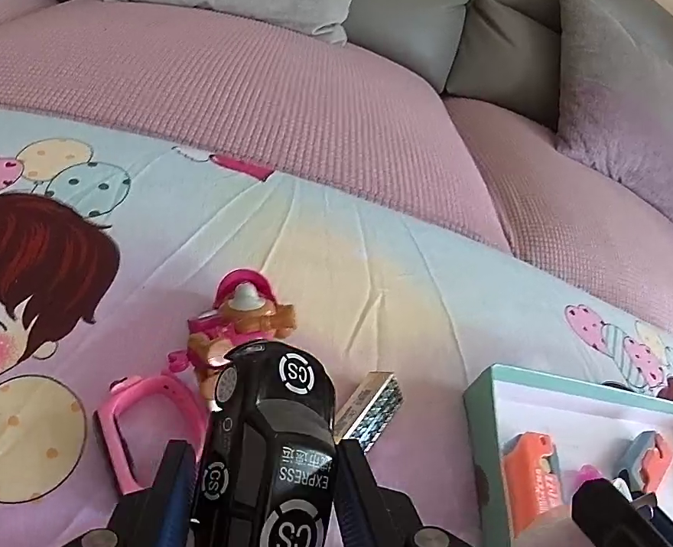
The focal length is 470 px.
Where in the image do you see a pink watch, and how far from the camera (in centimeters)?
(139, 431), 19.2 centimeters

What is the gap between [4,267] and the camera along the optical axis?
216 mm

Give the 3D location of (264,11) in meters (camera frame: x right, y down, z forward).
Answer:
(-0.097, -0.429, 0.675)

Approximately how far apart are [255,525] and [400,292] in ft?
0.79

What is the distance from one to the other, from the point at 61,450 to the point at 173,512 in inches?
5.04

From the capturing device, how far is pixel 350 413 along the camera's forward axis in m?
0.23

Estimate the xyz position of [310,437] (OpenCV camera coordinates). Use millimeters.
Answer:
(-6, 39, 106)

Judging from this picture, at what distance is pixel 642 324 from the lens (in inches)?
17.87

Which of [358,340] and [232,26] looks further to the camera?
[232,26]

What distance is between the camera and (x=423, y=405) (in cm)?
26.4

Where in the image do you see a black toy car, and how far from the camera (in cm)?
(265, 489), 9.5 cm

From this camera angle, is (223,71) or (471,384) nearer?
(471,384)

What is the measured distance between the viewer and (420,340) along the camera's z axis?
298mm

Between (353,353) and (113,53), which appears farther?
(113,53)

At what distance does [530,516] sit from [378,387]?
0.11m

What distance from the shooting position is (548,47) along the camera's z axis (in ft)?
2.77

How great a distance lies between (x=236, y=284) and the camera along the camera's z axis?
0.786 ft

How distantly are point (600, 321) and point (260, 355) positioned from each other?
0.41 metres

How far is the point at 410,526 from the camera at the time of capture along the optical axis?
0.08 m
